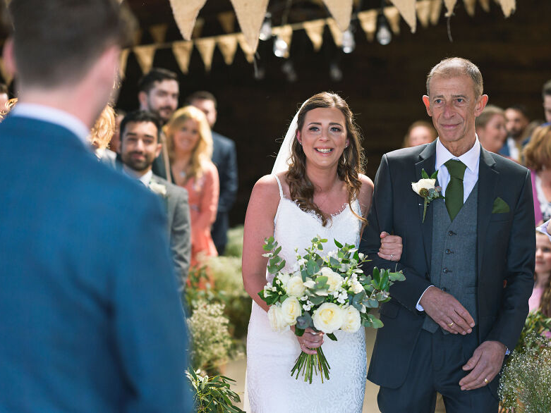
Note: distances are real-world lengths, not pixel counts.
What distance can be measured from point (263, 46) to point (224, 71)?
80cm

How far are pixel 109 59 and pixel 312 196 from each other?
2.07 metres

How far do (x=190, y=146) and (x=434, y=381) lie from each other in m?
3.62

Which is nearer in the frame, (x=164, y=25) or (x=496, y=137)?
(x=496, y=137)

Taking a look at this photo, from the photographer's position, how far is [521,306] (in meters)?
2.64

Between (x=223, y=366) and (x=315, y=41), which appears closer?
(x=223, y=366)

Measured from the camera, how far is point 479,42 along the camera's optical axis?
11.1 m

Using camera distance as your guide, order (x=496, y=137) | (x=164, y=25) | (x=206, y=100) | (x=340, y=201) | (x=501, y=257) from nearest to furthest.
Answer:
(x=501, y=257) < (x=340, y=201) < (x=496, y=137) < (x=206, y=100) < (x=164, y=25)

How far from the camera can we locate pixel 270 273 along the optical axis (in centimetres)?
292

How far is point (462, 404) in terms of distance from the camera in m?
2.64

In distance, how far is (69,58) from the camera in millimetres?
1124

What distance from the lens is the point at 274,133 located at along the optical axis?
460 inches

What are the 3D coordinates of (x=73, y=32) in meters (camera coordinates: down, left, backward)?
(-0.29, 0.33, -1.13)

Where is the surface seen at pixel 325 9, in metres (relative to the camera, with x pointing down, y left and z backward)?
(-2.50, -0.64, -8.68)

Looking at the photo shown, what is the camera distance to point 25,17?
115 centimetres

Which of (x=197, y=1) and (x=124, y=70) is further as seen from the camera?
(x=124, y=70)

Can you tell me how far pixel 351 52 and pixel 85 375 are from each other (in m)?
10.9

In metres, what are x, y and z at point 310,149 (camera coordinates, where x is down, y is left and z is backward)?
(-0.26, -0.16, -3.08)

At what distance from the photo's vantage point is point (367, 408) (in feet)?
15.2

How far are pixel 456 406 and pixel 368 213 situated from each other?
85cm

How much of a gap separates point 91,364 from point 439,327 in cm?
184

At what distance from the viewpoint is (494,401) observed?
8.78 feet

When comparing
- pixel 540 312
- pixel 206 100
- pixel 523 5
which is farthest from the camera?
pixel 523 5
